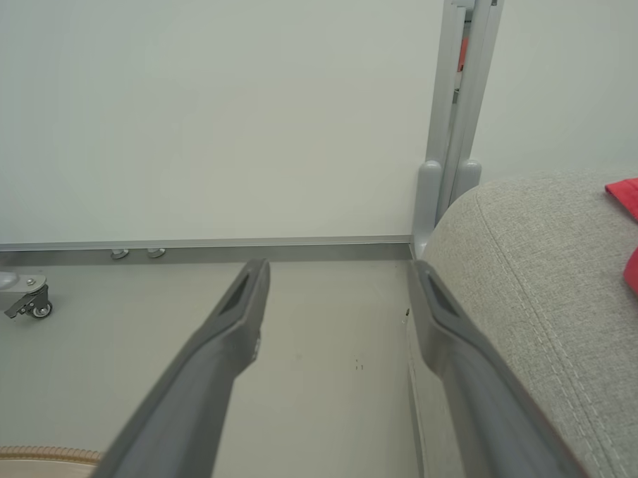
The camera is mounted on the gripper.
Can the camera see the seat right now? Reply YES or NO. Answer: YES.
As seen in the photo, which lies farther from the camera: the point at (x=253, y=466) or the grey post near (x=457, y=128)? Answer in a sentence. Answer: Between the point at (x=253, y=466) and the grey post near (x=457, y=128), the one lying at greater depth is the grey post near (x=457, y=128).
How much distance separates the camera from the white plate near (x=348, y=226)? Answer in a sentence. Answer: The camera can't see the white plate from here.
